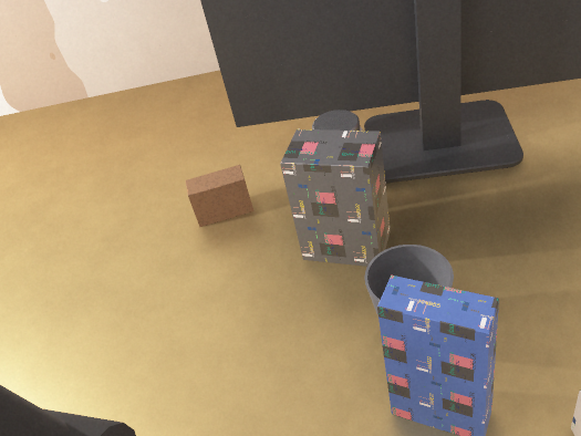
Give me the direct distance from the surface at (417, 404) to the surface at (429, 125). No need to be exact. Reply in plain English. A string stretched from the surface at (417, 404) to the surface at (429, 125) would measure 44 cm.
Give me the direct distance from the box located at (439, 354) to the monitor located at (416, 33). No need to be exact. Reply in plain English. A string stretched from the box located at (439, 354) to the monitor located at (416, 33) would measure 46 cm.
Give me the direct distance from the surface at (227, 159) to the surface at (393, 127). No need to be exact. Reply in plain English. A string stretched from the surface at (227, 159) to the surface at (393, 127) would measure 27 cm.
